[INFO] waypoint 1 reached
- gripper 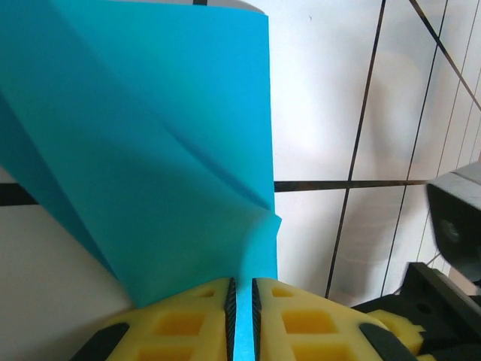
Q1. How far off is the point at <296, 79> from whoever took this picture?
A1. Looks like 100 mm.

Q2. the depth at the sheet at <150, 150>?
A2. Its depth is about 67 mm.

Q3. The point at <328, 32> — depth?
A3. About 108 mm from the camera.

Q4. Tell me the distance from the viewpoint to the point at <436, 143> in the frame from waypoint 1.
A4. It's roughly 260 mm from the lens.

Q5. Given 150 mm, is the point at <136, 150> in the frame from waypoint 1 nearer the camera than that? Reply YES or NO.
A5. YES

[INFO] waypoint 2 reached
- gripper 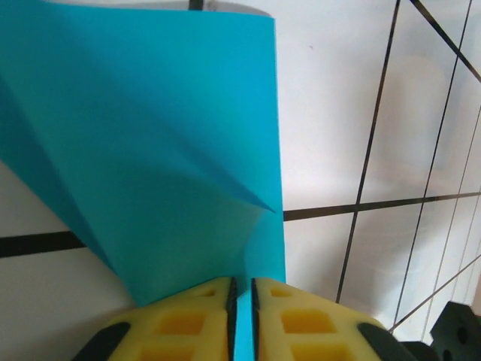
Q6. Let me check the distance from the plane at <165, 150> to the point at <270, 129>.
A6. I get 35 mm.

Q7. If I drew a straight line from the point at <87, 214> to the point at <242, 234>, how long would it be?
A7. I get 47 mm.

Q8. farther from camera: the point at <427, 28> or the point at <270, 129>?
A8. The point at <427, 28> is more distant.

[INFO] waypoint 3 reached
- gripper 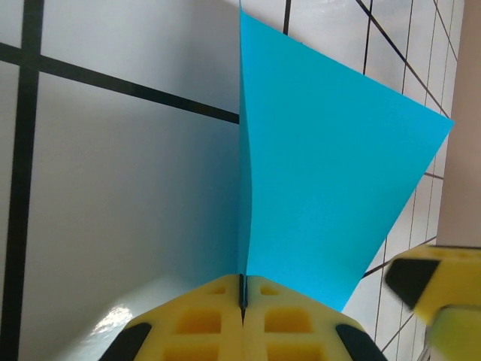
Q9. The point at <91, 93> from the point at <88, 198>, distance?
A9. It comes to 29 mm.

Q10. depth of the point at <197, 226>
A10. It's roughly 113 mm from the lens.

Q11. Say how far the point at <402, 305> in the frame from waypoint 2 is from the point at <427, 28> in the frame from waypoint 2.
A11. It's about 194 mm.

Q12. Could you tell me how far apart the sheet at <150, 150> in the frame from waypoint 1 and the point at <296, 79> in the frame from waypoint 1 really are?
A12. Roughly 58 mm.

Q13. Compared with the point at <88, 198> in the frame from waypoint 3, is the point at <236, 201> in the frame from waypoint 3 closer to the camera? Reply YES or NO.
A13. NO

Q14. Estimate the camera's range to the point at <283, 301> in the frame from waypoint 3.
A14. 74 mm or so.

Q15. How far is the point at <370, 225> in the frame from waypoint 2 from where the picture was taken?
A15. Looks like 158 mm.

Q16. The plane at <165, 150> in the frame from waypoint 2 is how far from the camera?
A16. Close to 70 mm.

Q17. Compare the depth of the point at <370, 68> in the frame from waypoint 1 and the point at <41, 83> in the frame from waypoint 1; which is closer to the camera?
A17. Should be the point at <41, 83> in the frame from waypoint 1.

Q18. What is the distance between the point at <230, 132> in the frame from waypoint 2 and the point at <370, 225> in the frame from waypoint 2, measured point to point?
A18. About 111 mm.

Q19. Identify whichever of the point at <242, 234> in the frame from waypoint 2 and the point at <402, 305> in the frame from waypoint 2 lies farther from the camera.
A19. The more distant is the point at <402, 305> in the frame from waypoint 2.

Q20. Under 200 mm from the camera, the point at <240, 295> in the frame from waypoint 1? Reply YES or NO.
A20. YES

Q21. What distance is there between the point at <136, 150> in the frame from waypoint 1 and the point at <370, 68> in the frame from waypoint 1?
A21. It comes to 121 mm.

